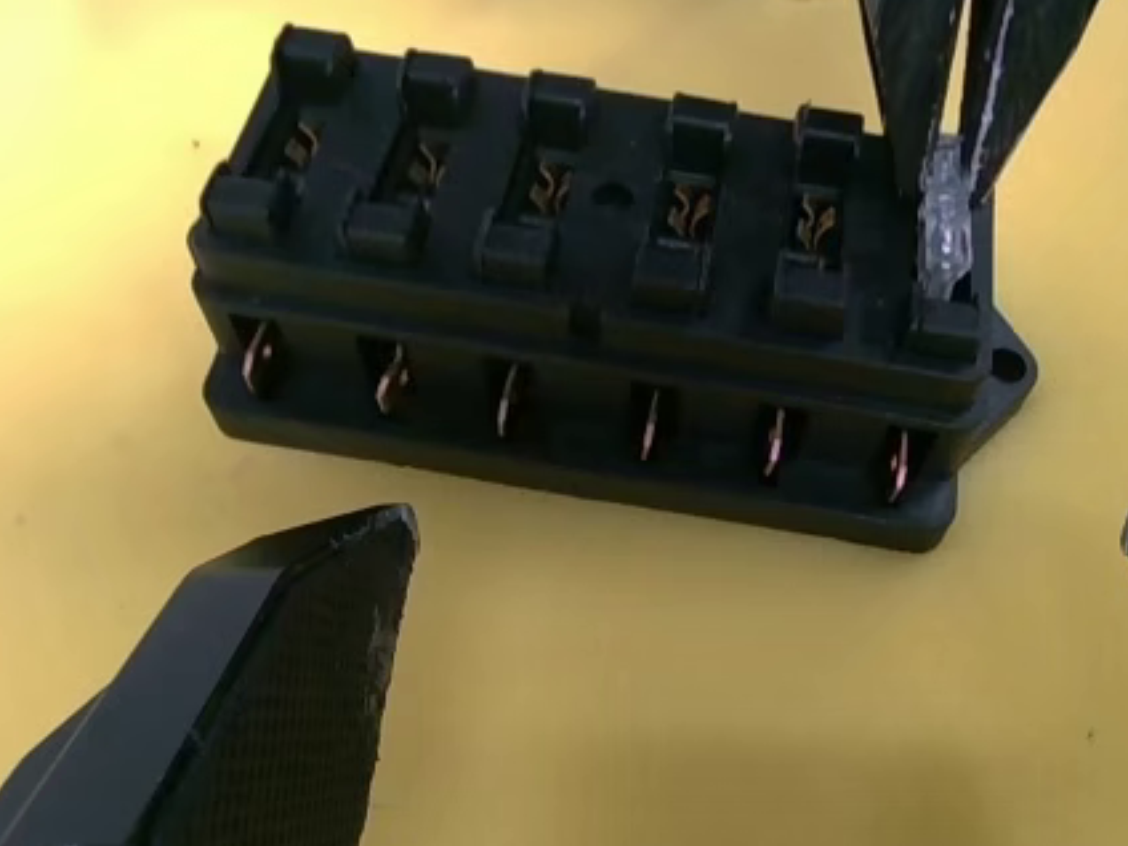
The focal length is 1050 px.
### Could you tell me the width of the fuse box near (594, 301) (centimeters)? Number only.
5

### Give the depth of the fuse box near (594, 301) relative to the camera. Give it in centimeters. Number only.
12

